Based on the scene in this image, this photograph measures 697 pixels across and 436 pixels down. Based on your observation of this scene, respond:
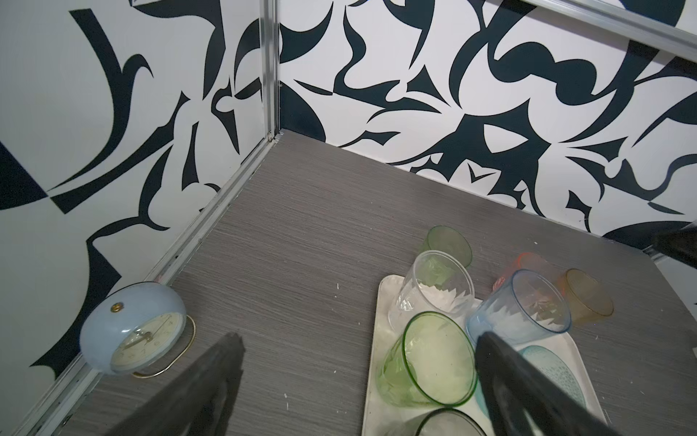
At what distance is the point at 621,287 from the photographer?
596 millimetres

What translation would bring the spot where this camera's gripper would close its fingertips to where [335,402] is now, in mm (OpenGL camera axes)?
(-25, -185, -223)

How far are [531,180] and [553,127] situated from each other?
133 millimetres

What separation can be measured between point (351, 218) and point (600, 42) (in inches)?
22.42

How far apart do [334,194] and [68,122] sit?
0.397m

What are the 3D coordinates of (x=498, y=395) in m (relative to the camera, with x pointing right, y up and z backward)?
(0.049, -0.059, -0.082)

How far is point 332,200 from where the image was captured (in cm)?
54.1

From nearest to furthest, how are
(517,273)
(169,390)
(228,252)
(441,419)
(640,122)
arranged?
(169,390) → (441,419) → (517,273) → (228,252) → (640,122)

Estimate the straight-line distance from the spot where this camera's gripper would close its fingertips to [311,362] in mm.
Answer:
292

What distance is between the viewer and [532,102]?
533mm

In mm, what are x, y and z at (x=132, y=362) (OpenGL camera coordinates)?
(-237, -152, -259)

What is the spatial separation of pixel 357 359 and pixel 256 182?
0.375 metres

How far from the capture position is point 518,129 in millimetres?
571

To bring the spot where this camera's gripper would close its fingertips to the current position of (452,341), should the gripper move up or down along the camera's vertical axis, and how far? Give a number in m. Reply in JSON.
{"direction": "down", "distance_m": 0.089}

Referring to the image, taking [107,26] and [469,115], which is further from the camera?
[469,115]

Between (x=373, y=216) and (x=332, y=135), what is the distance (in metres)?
0.255

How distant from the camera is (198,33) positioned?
36.8 cm

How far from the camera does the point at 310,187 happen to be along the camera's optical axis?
551 mm

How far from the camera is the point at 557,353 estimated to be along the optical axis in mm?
440

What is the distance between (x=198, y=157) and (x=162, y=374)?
0.312 metres

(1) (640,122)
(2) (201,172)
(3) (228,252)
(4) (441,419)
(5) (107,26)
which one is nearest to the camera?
(4) (441,419)

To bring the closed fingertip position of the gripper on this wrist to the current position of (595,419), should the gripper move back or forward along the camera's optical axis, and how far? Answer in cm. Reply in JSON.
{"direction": "back", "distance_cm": 3.6}

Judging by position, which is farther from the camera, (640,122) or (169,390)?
(640,122)

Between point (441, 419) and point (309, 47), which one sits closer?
point (441, 419)

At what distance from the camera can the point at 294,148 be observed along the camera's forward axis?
62.6 centimetres

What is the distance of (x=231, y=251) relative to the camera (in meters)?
0.413

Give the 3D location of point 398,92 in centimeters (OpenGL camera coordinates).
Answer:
(10.2, 25.6, -56.6)
